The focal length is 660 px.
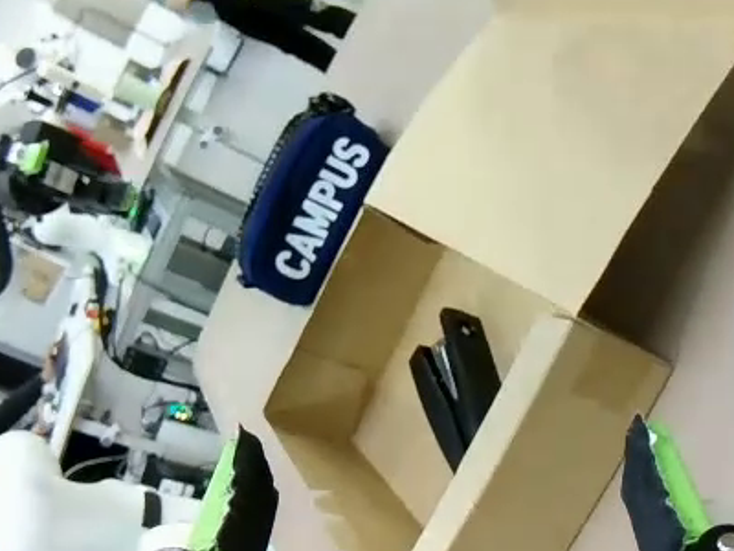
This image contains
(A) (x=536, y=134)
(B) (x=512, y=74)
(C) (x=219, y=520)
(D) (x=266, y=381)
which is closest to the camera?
(C) (x=219, y=520)

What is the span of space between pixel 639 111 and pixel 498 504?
20.5cm

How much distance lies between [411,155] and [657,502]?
0.37 m

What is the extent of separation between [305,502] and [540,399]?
35.5cm

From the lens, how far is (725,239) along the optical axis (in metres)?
0.32

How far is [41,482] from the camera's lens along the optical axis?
673 millimetres

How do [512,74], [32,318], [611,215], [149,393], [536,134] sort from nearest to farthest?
1. [611,215]
2. [536,134]
3. [512,74]
4. [149,393]
5. [32,318]

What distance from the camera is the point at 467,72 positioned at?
458mm

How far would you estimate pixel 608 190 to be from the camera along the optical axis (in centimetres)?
30.1

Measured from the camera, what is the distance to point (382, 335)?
0.53 meters

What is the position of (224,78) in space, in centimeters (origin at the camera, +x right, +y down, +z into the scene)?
(-116.3, -156.4, 513.4)

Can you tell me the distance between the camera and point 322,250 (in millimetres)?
684

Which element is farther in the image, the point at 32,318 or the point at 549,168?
the point at 32,318

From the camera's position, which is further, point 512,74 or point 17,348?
point 17,348

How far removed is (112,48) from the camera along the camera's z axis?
16.860 ft

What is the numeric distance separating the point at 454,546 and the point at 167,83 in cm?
195.5

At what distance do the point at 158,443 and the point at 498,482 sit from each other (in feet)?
7.18

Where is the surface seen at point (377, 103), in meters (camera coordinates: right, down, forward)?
(0.010, -0.196, 0.748)

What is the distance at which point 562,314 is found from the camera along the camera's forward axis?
0.950 ft

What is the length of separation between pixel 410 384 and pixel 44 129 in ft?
1.38

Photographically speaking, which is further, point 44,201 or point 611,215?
point 44,201

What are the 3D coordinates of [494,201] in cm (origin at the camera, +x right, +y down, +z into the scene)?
(7.1, -4.1, 36.6)

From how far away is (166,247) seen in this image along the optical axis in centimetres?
211.4
